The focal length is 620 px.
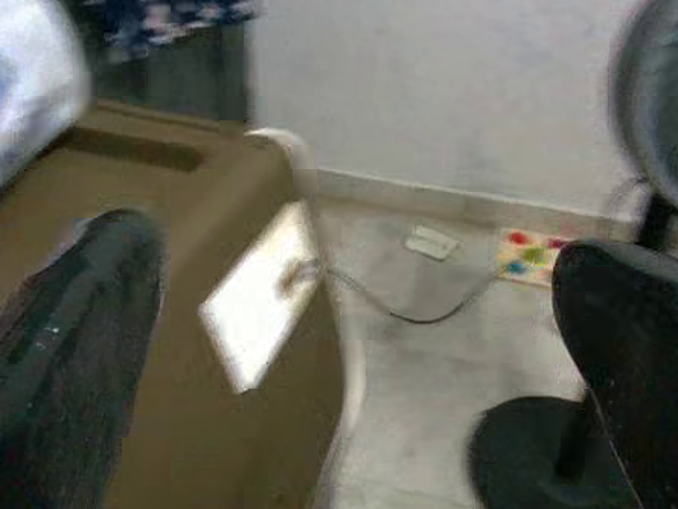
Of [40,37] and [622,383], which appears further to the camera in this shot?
[40,37]

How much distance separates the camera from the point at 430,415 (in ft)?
3.464

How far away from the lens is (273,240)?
314 millimetres

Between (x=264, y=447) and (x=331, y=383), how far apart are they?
0.276ft

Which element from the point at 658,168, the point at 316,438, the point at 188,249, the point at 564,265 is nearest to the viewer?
the point at 564,265

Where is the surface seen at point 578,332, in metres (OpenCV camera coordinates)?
(0.036, 0.012, 0.096)

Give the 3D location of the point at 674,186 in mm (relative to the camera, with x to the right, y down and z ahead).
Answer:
(304, -62, 565)

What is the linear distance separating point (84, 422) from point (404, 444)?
0.991 m

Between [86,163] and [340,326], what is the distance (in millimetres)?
180

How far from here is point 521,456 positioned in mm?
981

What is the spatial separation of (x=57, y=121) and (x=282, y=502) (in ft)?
0.776

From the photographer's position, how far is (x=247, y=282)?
0.291 m

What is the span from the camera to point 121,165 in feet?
1.086

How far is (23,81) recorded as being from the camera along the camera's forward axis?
0.946 ft

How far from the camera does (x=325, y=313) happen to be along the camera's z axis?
37.0 cm

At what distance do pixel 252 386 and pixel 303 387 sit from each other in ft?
0.184

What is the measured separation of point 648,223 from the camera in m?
0.693

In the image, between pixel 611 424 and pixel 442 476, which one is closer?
pixel 611 424

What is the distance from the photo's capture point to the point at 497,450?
0.991 metres

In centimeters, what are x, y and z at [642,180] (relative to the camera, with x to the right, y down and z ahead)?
(27.8, -6.8, 57.1)

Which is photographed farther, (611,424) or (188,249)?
(188,249)

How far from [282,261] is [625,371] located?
9.75 inches

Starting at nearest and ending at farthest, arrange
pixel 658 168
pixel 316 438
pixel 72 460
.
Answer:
pixel 72 460, pixel 316 438, pixel 658 168
